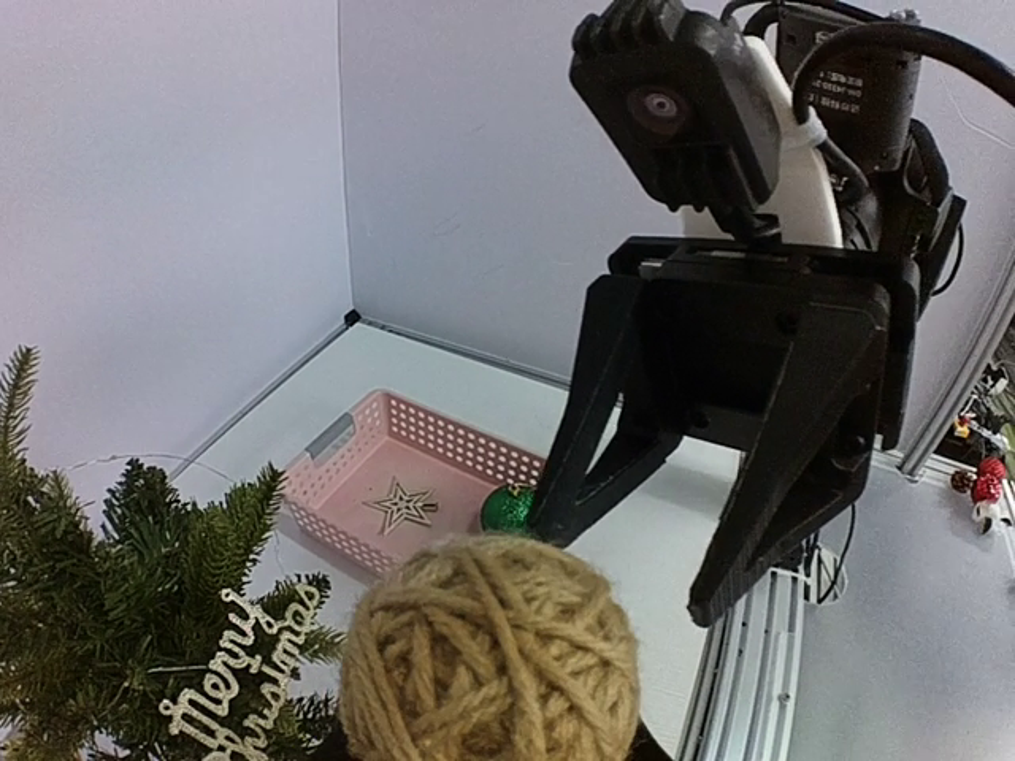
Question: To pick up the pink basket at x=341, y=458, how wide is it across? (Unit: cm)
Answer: 22.3 cm

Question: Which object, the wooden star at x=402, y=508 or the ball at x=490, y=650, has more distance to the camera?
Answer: The wooden star

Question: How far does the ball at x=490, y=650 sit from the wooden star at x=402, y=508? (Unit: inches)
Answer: 24.6 in

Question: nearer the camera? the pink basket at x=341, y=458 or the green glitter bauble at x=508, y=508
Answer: The green glitter bauble

